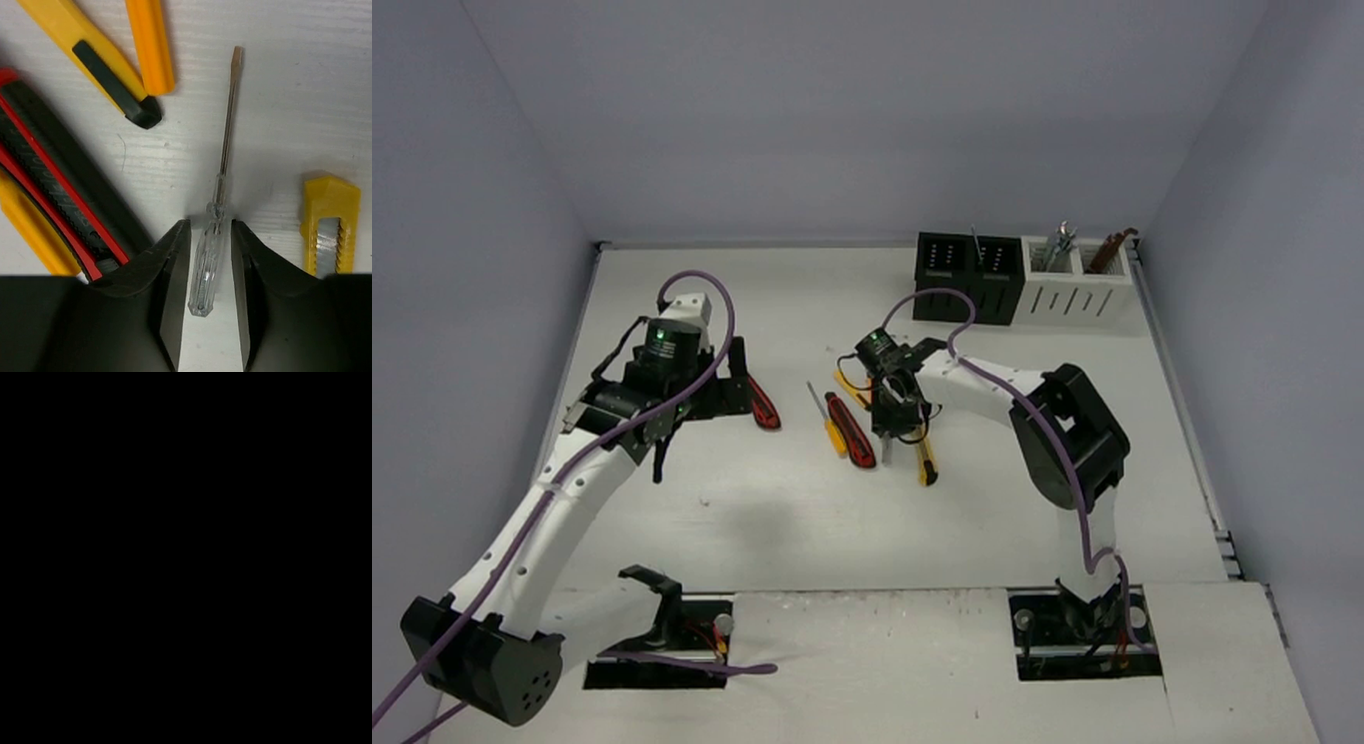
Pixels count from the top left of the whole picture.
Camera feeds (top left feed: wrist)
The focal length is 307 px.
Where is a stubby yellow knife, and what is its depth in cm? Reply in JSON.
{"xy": [332, 225], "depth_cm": 13.6}
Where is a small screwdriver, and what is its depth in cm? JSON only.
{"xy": [219, 187], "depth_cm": 13.6}
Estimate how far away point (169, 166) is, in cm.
13.5
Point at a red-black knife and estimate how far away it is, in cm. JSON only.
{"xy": [43, 163], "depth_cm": 12.8}
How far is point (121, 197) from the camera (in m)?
0.15
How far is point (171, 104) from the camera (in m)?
0.12
